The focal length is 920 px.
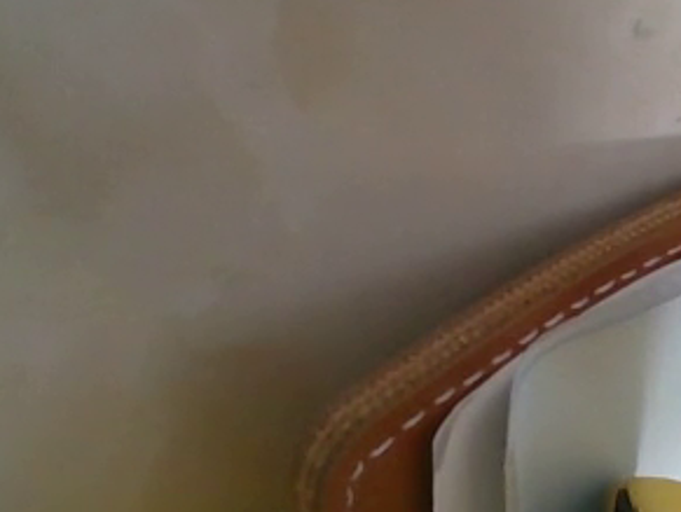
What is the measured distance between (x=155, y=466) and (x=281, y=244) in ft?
0.069

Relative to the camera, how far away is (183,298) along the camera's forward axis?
0.068 m

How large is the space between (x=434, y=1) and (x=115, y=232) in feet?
0.086

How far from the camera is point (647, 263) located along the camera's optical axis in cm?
7.8

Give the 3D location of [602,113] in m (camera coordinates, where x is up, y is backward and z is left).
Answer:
(0.012, -0.073, -0.022)

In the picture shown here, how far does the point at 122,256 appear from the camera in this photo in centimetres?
6.4

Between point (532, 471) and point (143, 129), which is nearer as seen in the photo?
point (143, 129)

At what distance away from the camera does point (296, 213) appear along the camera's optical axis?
68 millimetres

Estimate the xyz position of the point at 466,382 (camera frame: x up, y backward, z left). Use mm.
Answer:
(-10, -73, -10)

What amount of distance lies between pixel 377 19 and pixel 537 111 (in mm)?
17

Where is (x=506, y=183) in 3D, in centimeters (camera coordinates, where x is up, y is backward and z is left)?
(0.6, -7.4, -1.3)

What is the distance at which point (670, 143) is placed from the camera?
3.08 inches

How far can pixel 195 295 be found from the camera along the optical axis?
6.8 centimetres

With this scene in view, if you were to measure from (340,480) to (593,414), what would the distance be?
2.6 centimetres

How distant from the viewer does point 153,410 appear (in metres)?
0.072

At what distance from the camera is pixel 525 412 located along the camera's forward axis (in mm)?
78

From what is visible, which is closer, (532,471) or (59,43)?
(59,43)

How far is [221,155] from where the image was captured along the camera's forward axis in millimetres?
63
